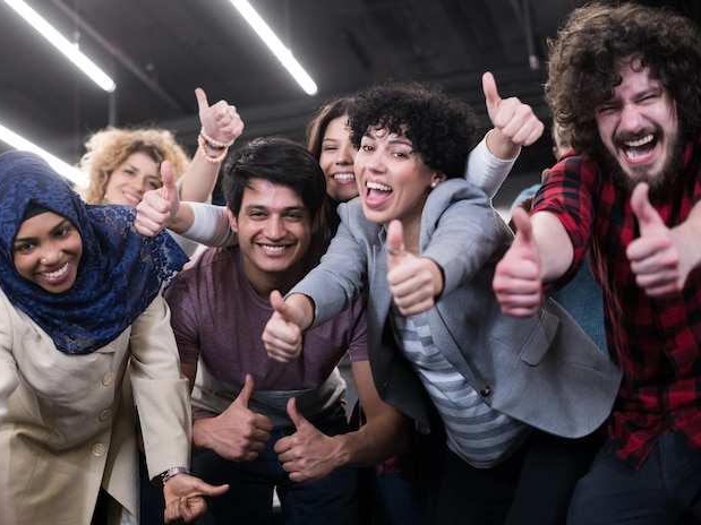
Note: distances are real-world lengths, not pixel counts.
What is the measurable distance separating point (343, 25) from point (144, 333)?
626 centimetres

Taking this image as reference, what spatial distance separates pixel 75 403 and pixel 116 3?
6.26m

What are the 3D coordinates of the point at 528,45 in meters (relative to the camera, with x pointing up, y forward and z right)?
(1.80, 7.06, 1.48)

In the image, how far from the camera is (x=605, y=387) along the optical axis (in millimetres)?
2032

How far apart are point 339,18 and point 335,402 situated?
5878mm

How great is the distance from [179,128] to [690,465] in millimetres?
7309

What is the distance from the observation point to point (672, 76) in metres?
1.88

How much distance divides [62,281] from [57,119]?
7985 millimetres

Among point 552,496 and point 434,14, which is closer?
point 552,496

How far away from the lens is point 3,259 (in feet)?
7.08

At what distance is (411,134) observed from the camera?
7.06ft

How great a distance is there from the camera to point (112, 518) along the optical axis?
234cm

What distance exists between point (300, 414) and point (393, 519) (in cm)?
56

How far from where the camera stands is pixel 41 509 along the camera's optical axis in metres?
2.18

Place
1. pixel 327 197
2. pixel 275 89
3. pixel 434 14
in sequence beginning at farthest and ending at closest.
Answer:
pixel 275 89 → pixel 434 14 → pixel 327 197

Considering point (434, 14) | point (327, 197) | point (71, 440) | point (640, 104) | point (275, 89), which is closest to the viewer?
point (640, 104)

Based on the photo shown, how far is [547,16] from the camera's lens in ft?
24.7

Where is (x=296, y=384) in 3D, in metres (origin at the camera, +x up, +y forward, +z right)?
(-0.37, 2.55, -0.16)

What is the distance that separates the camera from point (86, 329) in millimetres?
2209

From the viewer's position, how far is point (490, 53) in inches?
334

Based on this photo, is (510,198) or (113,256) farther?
(510,198)

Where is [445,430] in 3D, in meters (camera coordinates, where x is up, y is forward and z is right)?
(-0.48, 2.40, 0.27)

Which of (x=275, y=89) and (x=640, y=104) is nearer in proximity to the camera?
(x=640, y=104)
